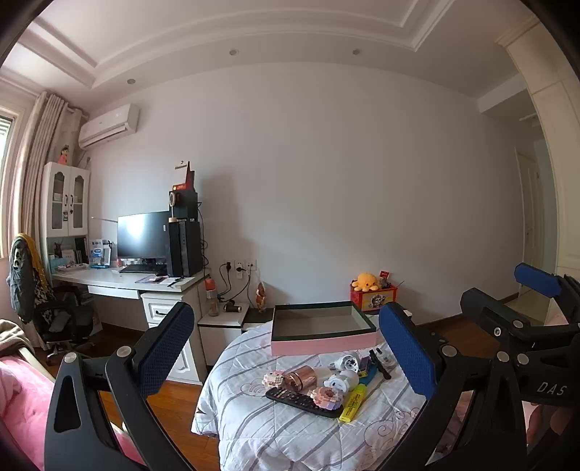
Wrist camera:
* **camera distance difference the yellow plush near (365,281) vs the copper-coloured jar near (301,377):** 1.11 m.
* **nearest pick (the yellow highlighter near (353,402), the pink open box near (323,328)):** The yellow highlighter.
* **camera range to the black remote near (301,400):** 0.33 m.
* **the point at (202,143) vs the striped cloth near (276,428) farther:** The point at (202,143).
